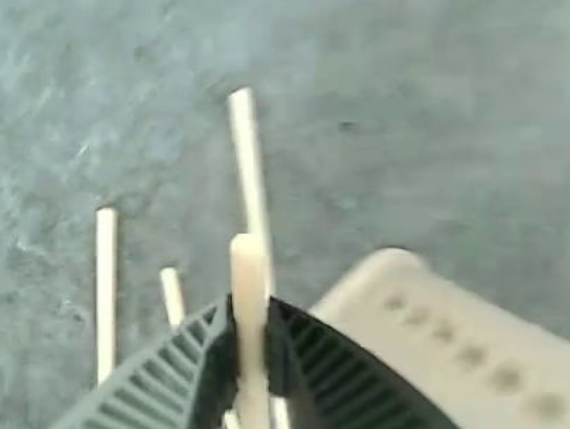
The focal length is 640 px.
Question: Report the depth value at the surface at (471, 87). Give it in inches. No need to be exact.
Answer: 10 inches

Question: Report the depth value at the surface at (433, 317). Give it in inches. No need to be exact.
Answer: 8 inches

Question: Report the depth value at the surface at (317, 326). Give it in inches. No need to be exact.
Answer: 5 inches

